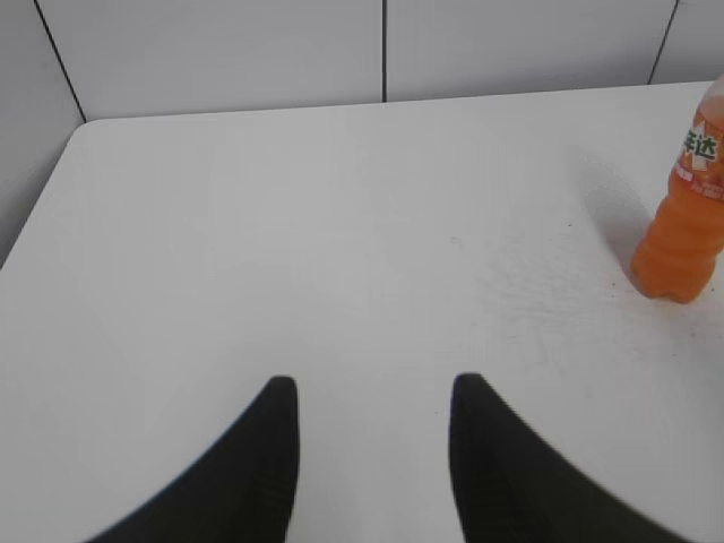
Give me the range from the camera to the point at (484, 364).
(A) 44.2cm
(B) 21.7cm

A

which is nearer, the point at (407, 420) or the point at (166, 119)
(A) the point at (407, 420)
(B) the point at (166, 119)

A

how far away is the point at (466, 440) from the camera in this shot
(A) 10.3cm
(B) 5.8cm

A

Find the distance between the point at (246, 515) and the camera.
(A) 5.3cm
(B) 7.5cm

B

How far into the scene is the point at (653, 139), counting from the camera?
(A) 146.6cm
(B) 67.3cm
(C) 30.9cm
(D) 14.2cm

B

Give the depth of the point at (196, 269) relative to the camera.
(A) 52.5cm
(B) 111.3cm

A

